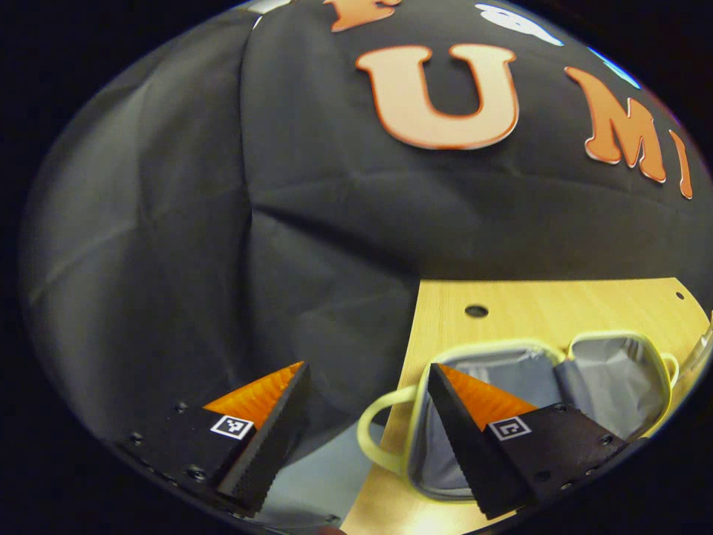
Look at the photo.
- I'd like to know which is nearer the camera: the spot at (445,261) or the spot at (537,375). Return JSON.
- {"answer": "spot at (537,375)"}
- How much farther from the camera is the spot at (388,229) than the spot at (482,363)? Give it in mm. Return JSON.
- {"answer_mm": 245}
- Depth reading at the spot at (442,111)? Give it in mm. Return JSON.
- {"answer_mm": 351}
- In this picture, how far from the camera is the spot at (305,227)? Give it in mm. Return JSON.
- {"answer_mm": 594}
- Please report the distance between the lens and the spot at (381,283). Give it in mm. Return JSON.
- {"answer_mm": 666}
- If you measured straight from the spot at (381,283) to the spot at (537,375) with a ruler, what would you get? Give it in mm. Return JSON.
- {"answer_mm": 482}
